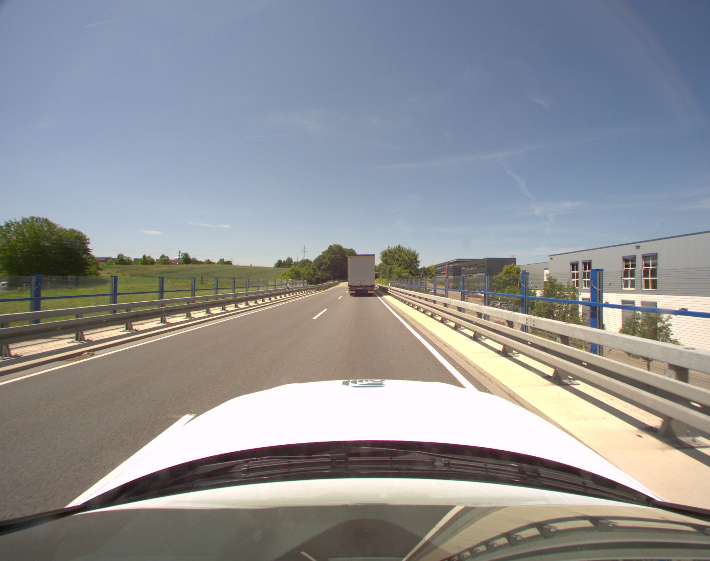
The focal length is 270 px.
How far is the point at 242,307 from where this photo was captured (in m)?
14.8

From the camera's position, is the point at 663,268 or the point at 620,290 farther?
the point at 620,290

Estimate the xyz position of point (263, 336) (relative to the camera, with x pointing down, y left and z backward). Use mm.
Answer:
(1583, 2693, -7447)

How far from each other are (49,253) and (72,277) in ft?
30.4

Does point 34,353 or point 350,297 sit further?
point 350,297

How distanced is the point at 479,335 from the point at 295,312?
29.3 ft

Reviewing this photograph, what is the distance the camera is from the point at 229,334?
25.3 feet

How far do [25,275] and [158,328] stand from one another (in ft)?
287

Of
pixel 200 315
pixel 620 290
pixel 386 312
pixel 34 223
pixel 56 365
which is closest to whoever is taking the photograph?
pixel 56 365

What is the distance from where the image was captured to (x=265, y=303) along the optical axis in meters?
17.1

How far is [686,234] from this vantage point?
114 feet

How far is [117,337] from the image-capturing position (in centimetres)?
691

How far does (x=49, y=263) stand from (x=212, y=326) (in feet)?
294

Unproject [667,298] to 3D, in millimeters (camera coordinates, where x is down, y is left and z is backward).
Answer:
(2678, -42650, -36776)

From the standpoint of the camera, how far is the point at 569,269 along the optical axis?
54968mm

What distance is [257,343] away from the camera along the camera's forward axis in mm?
6557

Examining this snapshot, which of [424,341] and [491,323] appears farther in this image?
[424,341]

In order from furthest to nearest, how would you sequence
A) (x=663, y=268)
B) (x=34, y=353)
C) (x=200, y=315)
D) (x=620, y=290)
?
(x=620, y=290) > (x=663, y=268) > (x=200, y=315) > (x=34, y=353)

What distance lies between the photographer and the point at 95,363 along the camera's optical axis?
5.09 metres

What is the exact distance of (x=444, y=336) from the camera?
657 centimetres

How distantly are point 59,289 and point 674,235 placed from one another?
115 m

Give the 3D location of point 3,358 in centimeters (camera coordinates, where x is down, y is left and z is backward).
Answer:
(147, 665, -495)

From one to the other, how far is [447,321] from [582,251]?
59160 millimetres
